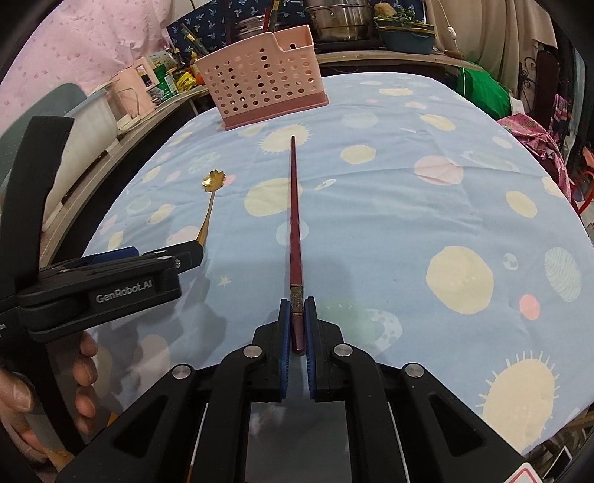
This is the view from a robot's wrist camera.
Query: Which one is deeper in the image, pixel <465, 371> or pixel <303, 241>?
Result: pixel <303, 241>
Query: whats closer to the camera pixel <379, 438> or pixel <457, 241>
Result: pixel <379, 438>
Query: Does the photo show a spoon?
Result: yes
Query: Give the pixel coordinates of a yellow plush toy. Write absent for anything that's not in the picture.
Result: absent
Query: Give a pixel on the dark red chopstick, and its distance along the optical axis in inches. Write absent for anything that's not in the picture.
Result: <295, 208>, 7.0 in
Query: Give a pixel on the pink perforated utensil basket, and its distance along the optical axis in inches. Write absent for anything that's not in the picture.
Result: <259, 80>, 11.0 in
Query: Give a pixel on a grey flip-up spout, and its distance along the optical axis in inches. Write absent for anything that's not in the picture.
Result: absent
